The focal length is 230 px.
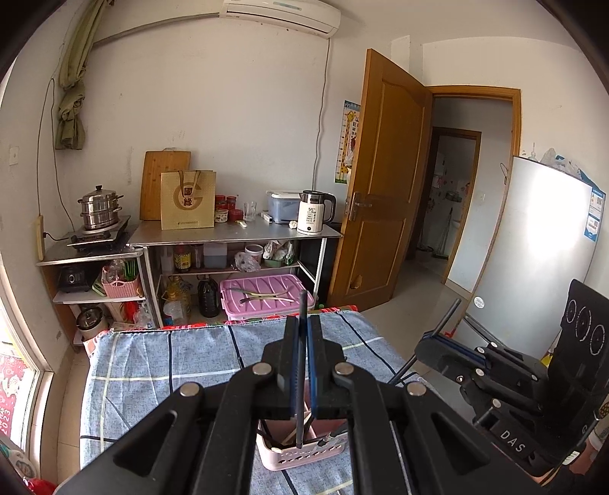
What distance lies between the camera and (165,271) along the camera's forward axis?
1321mm

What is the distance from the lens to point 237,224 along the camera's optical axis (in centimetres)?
135.2

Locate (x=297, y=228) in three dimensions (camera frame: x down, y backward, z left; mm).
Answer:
(-196, -1376, 24)

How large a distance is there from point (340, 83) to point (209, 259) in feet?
5.304

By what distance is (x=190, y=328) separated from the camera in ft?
1.802

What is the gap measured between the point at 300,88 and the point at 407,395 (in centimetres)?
176.9

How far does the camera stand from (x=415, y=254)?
10.721 feet

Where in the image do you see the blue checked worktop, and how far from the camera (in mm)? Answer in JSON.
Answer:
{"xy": [160, 365], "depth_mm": 416}

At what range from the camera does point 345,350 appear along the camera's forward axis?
0.564m

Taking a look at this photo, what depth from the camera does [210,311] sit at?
1.545 m

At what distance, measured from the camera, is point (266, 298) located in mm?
1369

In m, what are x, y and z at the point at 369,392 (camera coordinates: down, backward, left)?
(0.043, -0.066, -0.023)

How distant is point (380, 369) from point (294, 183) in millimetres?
1400

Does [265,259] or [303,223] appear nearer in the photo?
[303,223]

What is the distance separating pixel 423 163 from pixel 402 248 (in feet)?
2.425

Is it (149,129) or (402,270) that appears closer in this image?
(149,129)

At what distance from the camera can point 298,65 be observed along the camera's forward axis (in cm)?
121.6

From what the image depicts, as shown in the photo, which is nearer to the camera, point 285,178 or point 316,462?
point 316,462
